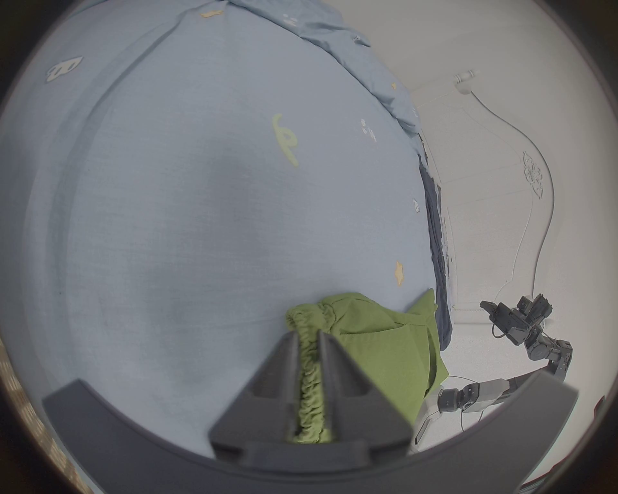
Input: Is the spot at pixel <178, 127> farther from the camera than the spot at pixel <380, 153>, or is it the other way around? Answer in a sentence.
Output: From the camera's viewpoint, the farther of the spot at pixel <178, 127> and the spot at pixel <380, 153> is the spot at pixel <380, 153>.
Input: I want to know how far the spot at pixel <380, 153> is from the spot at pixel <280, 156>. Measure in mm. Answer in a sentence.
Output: Between the spot at pixel <380, 153> and the spot at pixel <280, 156>, the distance is 231 mm.
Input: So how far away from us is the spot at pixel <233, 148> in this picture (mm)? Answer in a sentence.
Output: Measured from the camera, the spot at pixel <233, 148> is 93 mm away.
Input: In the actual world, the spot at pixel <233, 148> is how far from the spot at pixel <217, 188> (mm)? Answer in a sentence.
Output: The estimated distance from the spot at pixel <217, 188> to the spot at pixel <233, 148> is 32 mm.
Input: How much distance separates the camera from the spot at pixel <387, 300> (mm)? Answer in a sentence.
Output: The z-distance from the camera to the spot at pixel <387, 300> is 198 mm.
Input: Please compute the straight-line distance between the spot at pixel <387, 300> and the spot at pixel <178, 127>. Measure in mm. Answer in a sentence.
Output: The distance separating the spot at pixel <387, 300> and the spot at pixel <178, 127> is roughly 262 mm.
